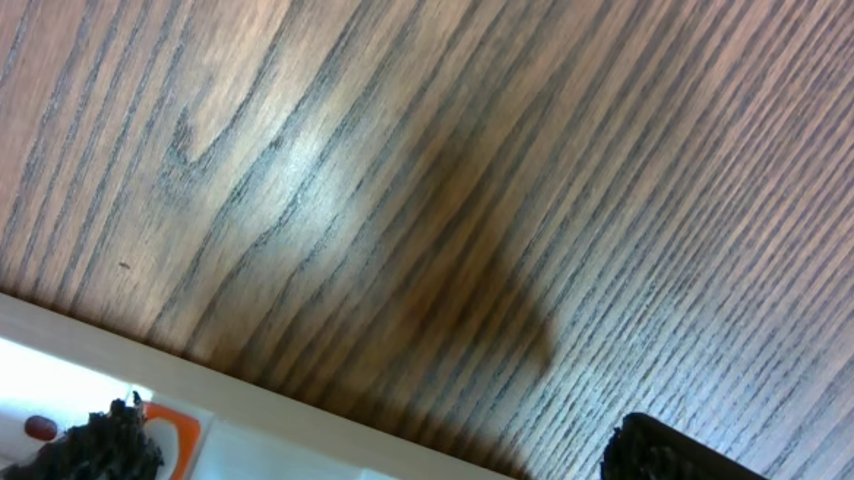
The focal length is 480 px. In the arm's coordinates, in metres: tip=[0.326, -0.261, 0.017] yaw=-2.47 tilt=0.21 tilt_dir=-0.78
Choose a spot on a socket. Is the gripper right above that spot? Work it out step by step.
Socket: at (291, 469)
Spot straight below the gripper: (392, 379)
Error right in the picture ≈ -0.022 m
Error up in the picture ≈ -0.011 m
Picture right, in the arm's axes = (cos(yaw), sin(yaw)) = (cos(-2.47), sin(-2.47)) = (-0.783, -0.622)
Picture up, in the arm's axes = (-sin(yaw), cos(yaw)) = (0.622, -0.783)
Move = error right × picture right + error up × picture up = -0.022 × (-0.783, -0.622) + (-0.011) × (0.622, -0.783) = (0.010, 0.022) m
Goal = tip + move = (0.326, -0.261) + (0.010, 0.022) = (0.336, -0.239) m
Distance to move = √(0.010² + 0.022²) = 0.024 m
Lined up (within 0.02 m)? 0.024 ≥ 0.02, so no
